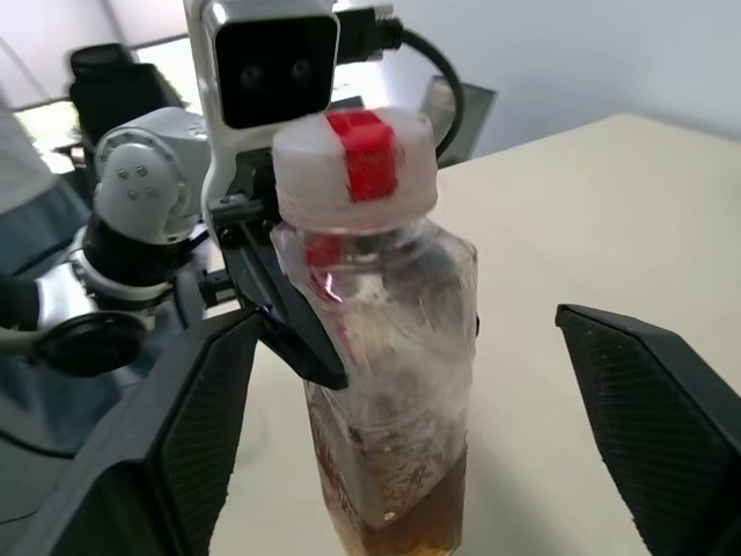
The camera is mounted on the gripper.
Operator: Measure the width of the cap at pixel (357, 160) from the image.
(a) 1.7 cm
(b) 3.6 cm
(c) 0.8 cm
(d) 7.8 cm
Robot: b
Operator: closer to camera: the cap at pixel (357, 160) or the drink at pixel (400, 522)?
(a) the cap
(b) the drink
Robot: a
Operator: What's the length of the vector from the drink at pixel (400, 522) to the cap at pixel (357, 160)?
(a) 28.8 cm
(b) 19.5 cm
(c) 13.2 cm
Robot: c
